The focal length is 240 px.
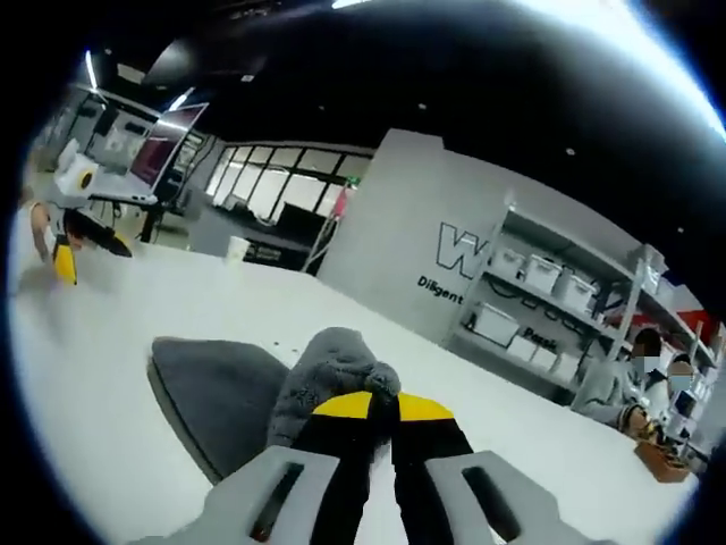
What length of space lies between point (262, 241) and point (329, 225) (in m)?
0.81

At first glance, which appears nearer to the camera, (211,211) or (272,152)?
(211,211)

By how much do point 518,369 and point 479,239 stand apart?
1.45m

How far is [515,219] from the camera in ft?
5.98

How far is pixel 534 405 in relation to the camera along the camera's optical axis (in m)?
0.57

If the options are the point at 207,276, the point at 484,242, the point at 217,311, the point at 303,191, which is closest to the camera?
the point at 217,311

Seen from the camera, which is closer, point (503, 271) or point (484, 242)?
point (503, 271)

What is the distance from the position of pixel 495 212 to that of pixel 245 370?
2.69 m

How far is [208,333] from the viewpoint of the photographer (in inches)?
11.47

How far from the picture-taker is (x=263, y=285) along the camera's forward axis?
2.076 feet

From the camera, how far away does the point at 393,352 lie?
60.0 centimetres

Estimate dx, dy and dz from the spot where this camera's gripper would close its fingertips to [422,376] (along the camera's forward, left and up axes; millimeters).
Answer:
(390, -96, -161)

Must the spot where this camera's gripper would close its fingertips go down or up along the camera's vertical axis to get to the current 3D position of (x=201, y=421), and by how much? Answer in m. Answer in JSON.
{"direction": "down", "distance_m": 0.063}

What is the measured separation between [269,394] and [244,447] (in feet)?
0.26

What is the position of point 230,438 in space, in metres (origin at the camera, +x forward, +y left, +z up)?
(0.141, 0.121, -0.130)

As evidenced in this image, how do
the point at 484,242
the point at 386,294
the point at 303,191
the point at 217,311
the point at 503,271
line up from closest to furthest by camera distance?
the point at 217,311, the point at 503,271, the point at 484,242, the point at 386,294, the point at 303,191

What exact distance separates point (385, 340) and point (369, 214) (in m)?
2.27

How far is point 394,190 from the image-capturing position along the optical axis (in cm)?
265.8

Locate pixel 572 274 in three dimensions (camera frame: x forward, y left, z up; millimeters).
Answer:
(1941, -2104, 91)

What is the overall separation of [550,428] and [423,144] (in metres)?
2.99

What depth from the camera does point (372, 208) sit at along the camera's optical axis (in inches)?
107.04

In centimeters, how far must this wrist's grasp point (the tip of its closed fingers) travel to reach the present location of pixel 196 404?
18.2

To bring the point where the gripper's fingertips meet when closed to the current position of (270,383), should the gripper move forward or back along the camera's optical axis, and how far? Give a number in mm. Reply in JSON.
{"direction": "forward", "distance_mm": 109}

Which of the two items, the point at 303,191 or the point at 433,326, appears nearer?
the point at 433,326

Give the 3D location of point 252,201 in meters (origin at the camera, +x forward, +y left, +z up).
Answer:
(4.486, 2.674, 1.755)

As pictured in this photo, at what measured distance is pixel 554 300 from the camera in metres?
1.51

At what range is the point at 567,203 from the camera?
6.515 ft
